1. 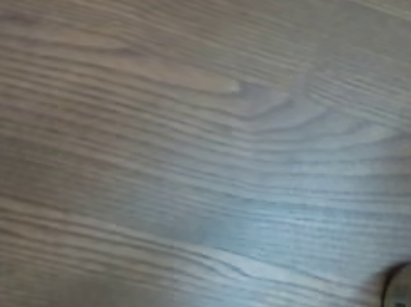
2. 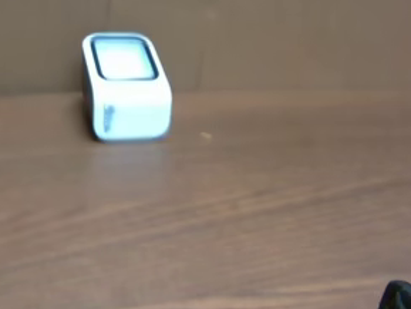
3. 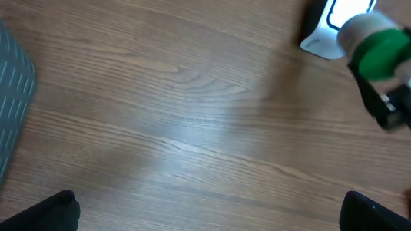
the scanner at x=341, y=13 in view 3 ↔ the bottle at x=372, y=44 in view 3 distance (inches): 6.5
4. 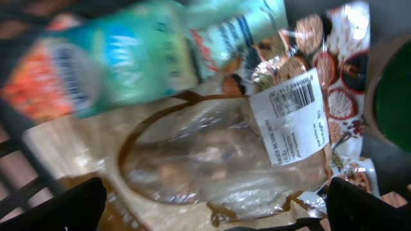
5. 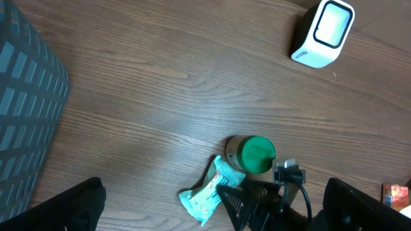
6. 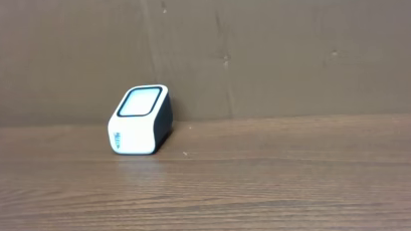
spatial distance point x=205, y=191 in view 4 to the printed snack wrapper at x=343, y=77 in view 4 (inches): 4.3
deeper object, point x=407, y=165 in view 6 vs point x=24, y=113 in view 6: point x=24, y=113 in view 6
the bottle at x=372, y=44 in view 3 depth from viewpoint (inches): 11.9
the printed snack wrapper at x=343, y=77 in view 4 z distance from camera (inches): 4.5
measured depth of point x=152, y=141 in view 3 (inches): 16.0
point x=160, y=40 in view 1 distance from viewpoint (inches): 17.2
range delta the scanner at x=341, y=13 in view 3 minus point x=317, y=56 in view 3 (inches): -2.7
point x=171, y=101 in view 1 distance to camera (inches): 16.9
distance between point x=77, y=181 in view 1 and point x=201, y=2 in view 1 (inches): 6.2
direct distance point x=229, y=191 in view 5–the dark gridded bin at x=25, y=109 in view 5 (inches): 12.1
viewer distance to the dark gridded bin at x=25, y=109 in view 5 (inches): 9.6
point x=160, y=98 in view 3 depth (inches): 16.4
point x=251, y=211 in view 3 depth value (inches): 17.3
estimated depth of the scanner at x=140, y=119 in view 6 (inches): 22.1
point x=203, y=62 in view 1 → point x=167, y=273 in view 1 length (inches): 6.0
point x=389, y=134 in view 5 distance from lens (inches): 21.6
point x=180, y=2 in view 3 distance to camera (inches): 17.3
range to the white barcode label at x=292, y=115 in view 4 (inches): 4.6
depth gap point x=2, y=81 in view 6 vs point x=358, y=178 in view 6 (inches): 15.7
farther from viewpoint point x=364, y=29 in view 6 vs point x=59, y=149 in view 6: point x=59, y=149 in view 6
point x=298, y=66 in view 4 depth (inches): 4.4
